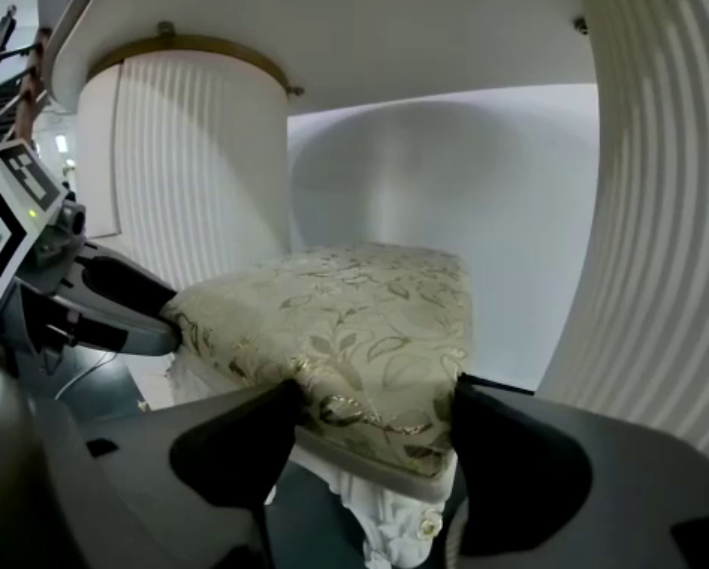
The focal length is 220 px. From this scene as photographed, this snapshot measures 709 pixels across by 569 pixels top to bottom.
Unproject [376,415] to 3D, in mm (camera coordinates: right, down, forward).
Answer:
(7, 48, 77)

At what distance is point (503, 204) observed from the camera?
374mm

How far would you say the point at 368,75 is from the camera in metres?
0.295

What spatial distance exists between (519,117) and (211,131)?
20.15 inches

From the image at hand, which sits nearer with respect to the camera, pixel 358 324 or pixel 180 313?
pixel 358 324

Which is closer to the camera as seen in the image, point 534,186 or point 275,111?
point 275,111

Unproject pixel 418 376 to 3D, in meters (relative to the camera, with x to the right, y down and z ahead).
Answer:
(0.024, 0.036, 0.083)

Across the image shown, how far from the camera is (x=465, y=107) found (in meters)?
0.346

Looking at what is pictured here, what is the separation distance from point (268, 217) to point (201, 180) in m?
0.115

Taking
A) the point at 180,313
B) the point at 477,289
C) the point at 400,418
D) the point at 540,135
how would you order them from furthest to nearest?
the point at 477,289 → the point at 540,135 → the point at 180,313 → the point at 400,418

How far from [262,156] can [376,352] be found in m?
0.329

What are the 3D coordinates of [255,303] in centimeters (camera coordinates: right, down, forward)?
(-5.4, 1.0, 11.8)

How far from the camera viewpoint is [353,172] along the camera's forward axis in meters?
0.529

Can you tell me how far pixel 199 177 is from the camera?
0.781 ft

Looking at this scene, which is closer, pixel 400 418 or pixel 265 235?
pixel 400 418

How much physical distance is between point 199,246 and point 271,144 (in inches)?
7.24

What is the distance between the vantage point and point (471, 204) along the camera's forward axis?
16.05 inches

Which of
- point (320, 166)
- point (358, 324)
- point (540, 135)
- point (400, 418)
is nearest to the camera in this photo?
point (400, 418)

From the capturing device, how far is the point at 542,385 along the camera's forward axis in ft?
0.549

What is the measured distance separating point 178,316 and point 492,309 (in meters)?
0.527

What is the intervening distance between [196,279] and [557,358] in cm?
41.6

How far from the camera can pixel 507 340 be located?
445 millimetres

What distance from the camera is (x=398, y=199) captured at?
1.615 ft
